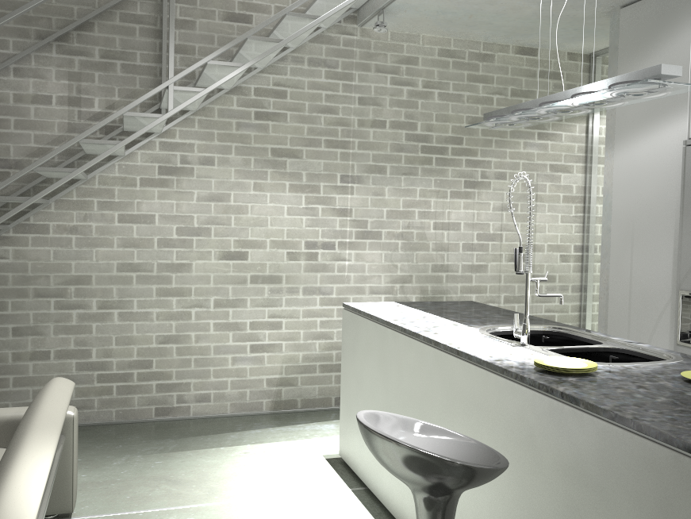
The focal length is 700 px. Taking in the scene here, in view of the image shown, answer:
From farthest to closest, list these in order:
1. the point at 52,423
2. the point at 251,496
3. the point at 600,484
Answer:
the point at 251,496, the point at 52,423, the point at 600,484

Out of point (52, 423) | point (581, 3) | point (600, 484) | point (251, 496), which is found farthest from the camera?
point (581, 3)

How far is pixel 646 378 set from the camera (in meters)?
2.38

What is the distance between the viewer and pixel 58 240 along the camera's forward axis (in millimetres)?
4899

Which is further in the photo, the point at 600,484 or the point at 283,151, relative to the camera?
the point at 283,151

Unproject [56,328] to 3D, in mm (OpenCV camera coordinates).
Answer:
(-1999, 480, 4933)

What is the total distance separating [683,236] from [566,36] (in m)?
2.17

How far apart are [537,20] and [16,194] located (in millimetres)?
3866

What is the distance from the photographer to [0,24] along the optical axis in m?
3.90

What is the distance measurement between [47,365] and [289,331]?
5.64 ft

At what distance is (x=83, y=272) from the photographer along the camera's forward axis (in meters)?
4.96

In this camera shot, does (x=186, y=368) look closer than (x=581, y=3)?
No

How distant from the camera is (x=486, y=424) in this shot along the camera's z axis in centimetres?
262

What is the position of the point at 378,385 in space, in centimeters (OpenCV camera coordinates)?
(17, 67, 376)

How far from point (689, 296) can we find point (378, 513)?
224cm

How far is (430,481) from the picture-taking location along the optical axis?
1879 millimetres

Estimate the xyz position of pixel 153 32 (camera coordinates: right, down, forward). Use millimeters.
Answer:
(-1359, -1611, 5000)

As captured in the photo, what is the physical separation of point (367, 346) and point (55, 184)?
1.99 metres

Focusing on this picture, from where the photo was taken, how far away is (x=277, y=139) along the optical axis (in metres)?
5.30

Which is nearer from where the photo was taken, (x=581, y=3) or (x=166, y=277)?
(x=581, y=3)

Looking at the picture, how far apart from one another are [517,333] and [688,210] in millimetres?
1791

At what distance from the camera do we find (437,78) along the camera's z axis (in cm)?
566

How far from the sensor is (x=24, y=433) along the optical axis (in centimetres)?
253
